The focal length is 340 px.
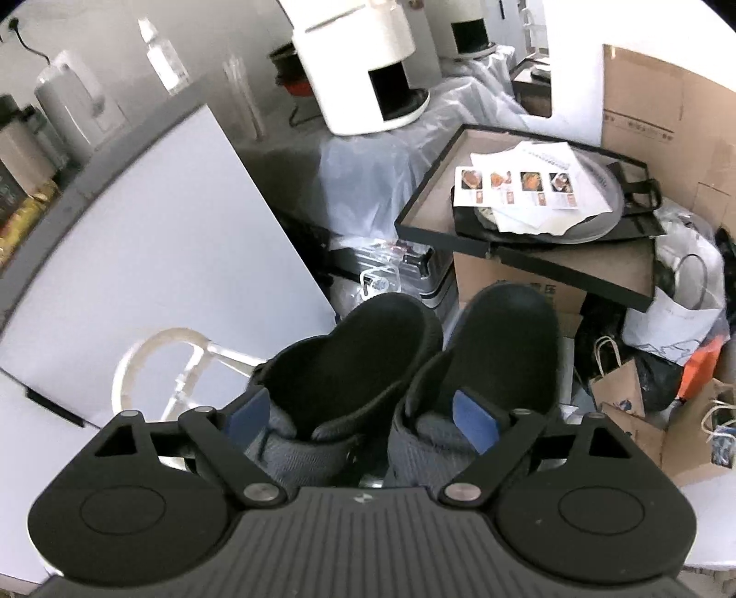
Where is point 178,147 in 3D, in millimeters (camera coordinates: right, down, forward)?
(-257, -226, 376)

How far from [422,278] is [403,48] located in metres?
0.459

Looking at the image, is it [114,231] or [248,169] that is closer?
[114,231]

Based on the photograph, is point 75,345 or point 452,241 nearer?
point 75,345

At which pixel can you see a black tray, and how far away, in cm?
[517,238], 42.6 cm

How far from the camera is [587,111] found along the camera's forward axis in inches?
20.67

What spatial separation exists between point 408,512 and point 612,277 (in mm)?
452

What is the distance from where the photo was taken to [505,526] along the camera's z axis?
0.045m

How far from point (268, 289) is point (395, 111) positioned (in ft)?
1.330

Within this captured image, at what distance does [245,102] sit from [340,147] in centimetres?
30.5

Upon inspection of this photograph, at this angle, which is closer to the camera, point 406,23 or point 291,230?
point 406,23

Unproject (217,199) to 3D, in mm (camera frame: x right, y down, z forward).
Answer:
(-226, -172, 465)

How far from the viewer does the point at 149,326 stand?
422 mm

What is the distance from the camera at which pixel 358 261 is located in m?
0.773

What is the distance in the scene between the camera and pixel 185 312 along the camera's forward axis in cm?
47.0

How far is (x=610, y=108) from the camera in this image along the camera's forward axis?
1.556ft

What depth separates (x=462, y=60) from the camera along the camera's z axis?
0.732 metres

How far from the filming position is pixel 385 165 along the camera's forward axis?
1.759 feet
